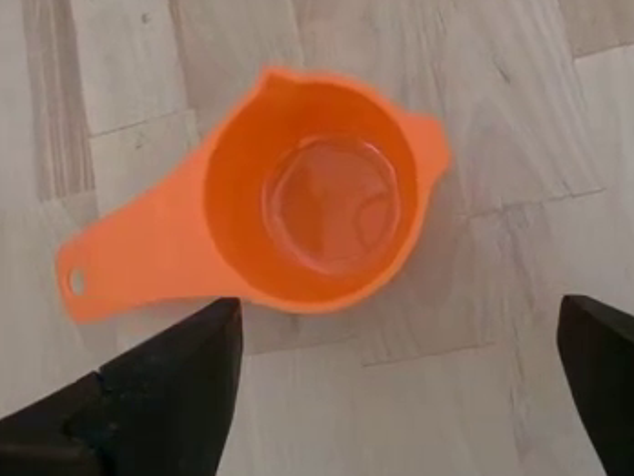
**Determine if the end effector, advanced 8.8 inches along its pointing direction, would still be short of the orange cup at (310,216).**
No

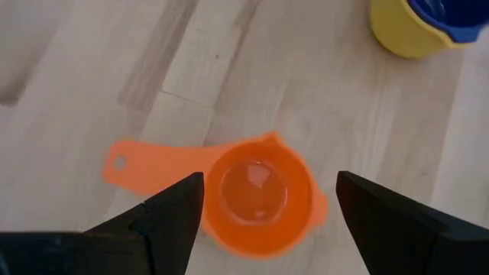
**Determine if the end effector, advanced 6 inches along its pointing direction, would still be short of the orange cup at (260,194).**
No

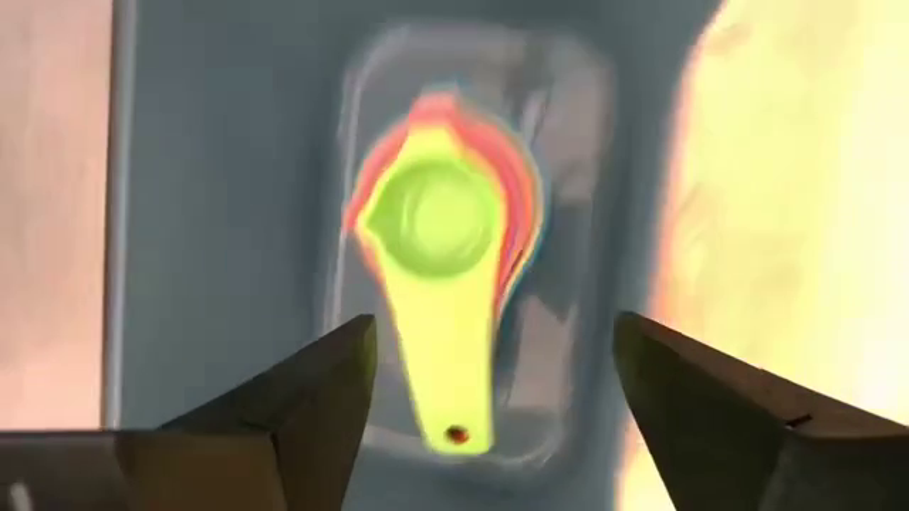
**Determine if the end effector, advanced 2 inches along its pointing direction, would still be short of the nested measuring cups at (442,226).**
Yes

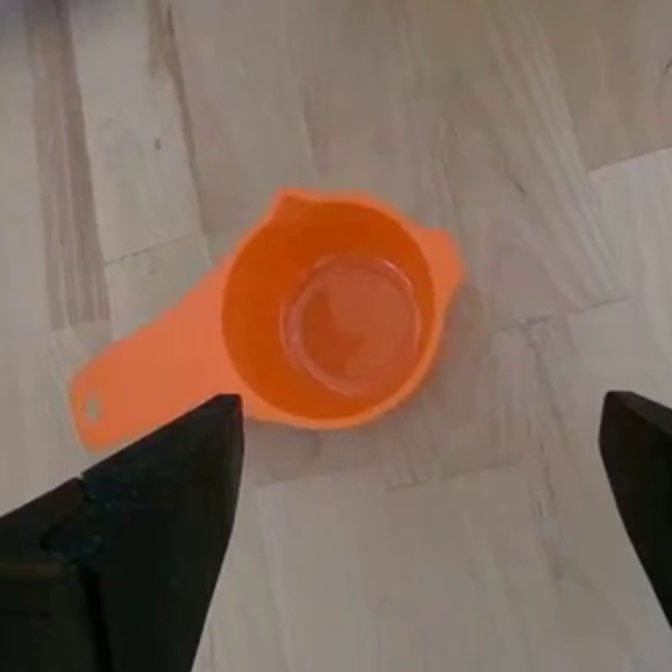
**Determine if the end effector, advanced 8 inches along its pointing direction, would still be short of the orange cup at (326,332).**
No

